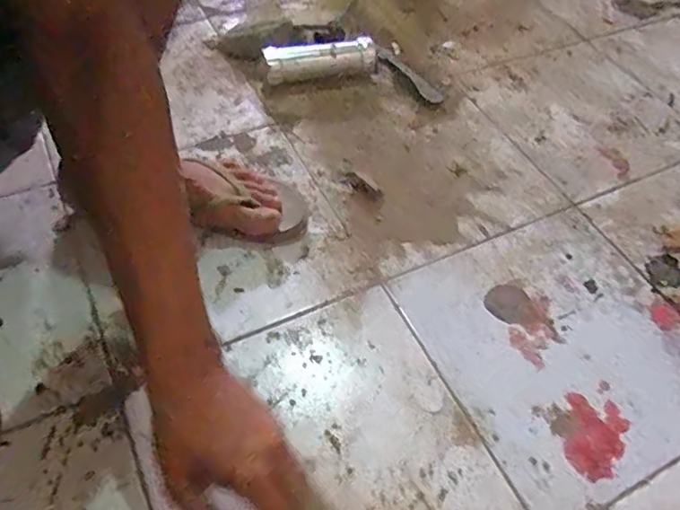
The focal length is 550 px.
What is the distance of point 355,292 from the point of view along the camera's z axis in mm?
618

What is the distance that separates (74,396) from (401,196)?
0.43 metres

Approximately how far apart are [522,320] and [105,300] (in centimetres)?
45.6

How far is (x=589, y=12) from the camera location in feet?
3.37

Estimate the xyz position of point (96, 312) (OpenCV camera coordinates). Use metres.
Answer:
(-0.255, 0.060, 0.572)

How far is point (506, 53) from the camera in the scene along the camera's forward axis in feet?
3.04

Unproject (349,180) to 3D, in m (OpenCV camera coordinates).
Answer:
(0.012, -0.098, 0.716)

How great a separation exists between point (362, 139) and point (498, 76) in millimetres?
281

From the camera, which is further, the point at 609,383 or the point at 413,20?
the point at 413,20

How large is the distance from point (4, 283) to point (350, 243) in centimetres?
38.0

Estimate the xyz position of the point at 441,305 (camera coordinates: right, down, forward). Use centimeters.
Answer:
(11.6, 5.8, 61.9)

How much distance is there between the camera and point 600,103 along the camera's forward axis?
84.9cm

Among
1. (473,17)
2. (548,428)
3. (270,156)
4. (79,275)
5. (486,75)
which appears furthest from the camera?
(473,17)

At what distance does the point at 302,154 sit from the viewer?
0.74 meters

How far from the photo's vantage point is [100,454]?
1.609 ft

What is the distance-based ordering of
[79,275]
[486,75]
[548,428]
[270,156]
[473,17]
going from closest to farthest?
[548,428] → [79,275] → [270,156] → [486,75] → [473,17]

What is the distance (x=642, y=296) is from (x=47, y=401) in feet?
2.13

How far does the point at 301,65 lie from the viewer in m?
0.80

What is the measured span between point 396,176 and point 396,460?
0.37 meters

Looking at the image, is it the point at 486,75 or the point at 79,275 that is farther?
the point at 486,75

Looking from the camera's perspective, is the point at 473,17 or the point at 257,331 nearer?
the point at 257,331

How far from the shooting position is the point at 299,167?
0.73 metres

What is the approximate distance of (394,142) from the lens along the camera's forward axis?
0.78m
